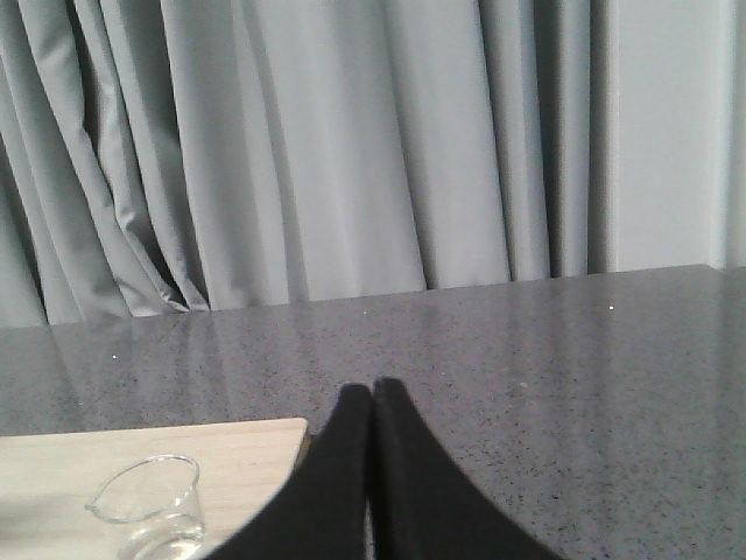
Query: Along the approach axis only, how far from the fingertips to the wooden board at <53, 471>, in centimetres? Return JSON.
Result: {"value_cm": 23.2}
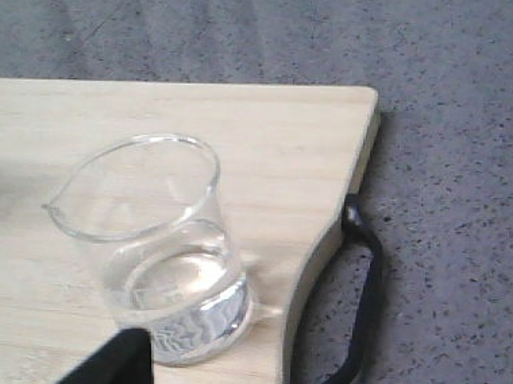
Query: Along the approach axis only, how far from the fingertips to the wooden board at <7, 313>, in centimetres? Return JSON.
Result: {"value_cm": 11.6}
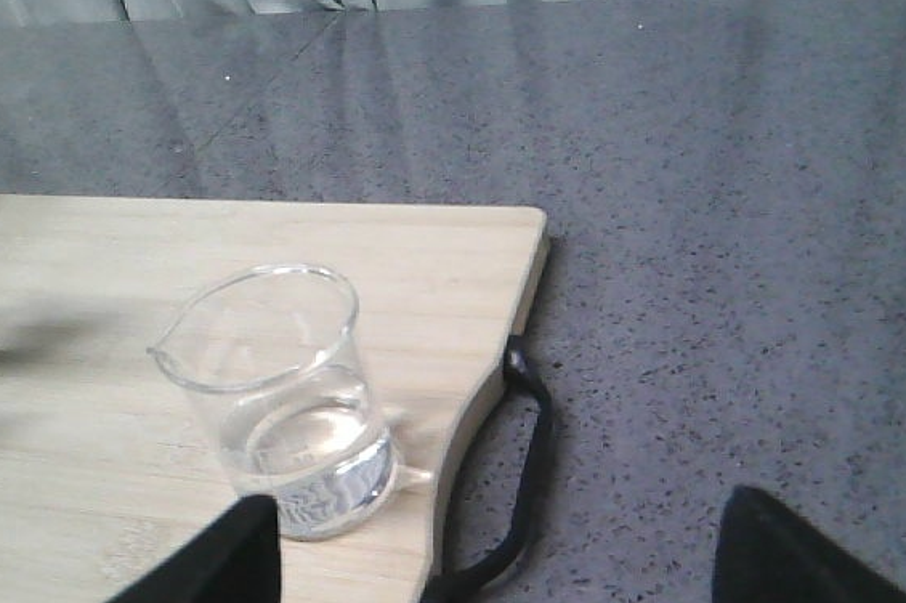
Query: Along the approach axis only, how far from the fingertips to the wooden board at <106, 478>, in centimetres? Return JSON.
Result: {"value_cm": 11.6}
